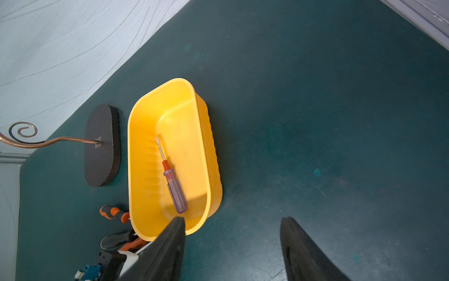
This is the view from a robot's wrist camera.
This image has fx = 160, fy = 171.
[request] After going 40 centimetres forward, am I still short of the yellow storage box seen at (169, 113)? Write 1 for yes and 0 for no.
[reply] 0
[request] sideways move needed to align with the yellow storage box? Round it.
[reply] For the yellow storage box: 14 centimetres to the left.
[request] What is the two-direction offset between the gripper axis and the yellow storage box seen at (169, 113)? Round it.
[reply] To line the gripper up with the yellow storage box seen at (169, 113) in its own frame, it should move 14 centimetres to the left and 3 centimetres down.
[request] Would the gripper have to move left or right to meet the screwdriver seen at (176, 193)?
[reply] I'd say left.
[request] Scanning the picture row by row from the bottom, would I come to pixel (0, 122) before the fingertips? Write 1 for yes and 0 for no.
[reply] 0.
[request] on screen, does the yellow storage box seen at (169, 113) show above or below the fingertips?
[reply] In the picture, the yellow storage box seen at (169, 113) is above the fingertips.
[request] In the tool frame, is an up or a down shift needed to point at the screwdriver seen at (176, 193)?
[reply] In the gripper's own frame, pointing straight at the screwdriver seen at (176, 193) requires the gripper to move down.
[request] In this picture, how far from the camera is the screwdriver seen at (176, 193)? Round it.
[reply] Maybe 31 centimetres.
